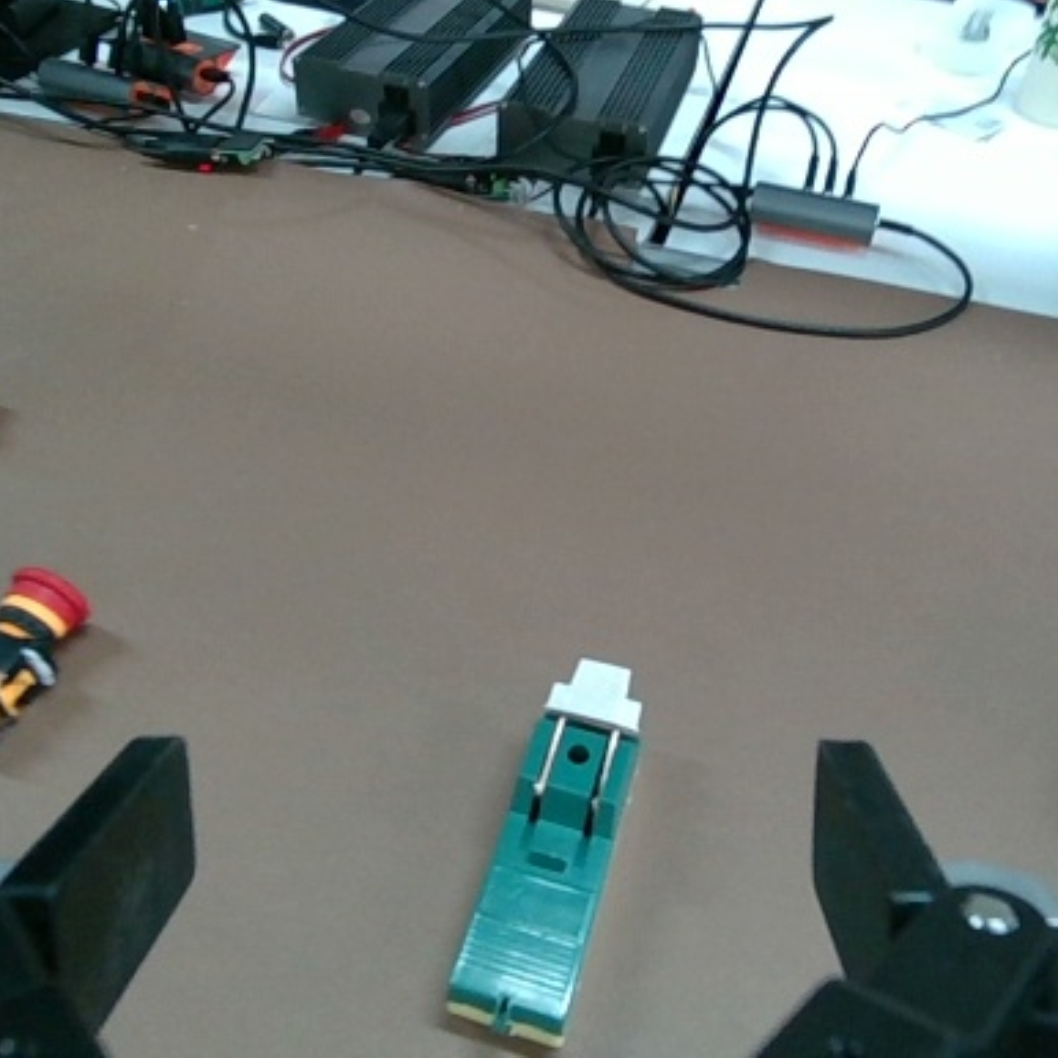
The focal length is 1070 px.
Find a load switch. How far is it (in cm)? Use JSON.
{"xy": [552, 867], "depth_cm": 40.1}
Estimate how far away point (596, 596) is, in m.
0.537
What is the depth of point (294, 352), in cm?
66.3
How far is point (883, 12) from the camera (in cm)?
117.1
